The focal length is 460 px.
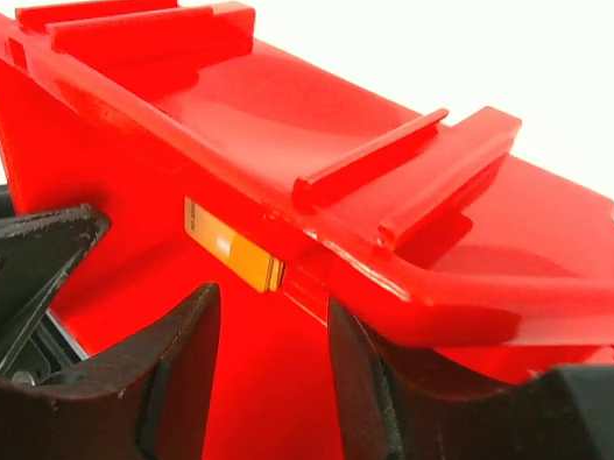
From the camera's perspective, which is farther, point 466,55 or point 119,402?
point 466,55

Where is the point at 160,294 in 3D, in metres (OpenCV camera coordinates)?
(-0.061, 0.027, 0.187)

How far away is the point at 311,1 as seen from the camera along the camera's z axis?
0.314 meters

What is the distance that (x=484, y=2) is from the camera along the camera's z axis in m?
0.274

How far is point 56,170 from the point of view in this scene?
15.1cm

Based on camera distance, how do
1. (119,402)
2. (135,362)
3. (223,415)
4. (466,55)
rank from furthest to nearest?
(466,55) → (223,415) → (135,362) → (119,402)

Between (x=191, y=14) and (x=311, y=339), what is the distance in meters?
0.124

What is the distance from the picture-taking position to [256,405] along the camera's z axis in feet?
0.521

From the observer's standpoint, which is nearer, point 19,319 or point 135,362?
point 135,362

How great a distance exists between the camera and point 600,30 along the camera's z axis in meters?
0.252

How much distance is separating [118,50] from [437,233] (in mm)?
91

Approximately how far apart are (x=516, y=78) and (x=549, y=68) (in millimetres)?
17

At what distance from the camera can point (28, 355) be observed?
37.0 centimetres

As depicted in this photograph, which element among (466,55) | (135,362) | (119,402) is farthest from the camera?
(466,55)

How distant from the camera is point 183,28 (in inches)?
5.27

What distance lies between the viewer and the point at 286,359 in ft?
0.576

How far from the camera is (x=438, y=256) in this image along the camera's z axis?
9.0 centimetres

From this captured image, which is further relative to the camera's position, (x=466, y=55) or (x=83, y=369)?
(x=466, y=55)

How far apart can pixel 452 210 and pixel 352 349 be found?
0.039m

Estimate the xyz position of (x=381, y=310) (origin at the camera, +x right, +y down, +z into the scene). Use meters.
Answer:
(0.013, 0.014, 0.079)

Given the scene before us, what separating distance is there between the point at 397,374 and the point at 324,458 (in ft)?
0.288

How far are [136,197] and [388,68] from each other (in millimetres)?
184

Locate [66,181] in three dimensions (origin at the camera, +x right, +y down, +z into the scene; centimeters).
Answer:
(-8.4, -1.7, 15.6)
